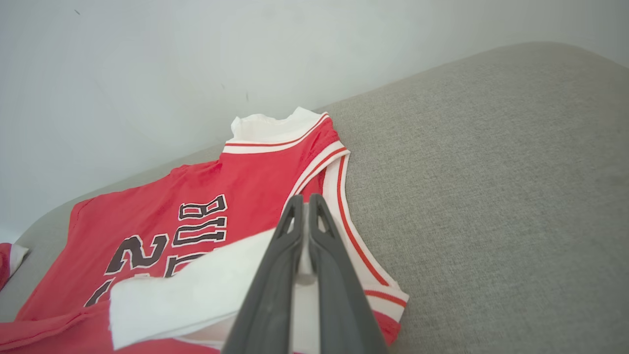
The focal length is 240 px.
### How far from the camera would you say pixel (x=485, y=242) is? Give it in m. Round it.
About 0.15 m from the camera.

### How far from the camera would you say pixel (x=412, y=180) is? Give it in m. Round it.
About 0.21 m from the camera.

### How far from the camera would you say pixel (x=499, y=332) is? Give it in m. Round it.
About 0.12 m from the camera.

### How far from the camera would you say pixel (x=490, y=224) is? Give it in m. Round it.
About 0.16 m from the camera.

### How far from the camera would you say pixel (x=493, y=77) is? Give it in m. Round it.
About 0.28 m from the camera.

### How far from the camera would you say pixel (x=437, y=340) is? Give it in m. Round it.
About 0.13 m from the camera.

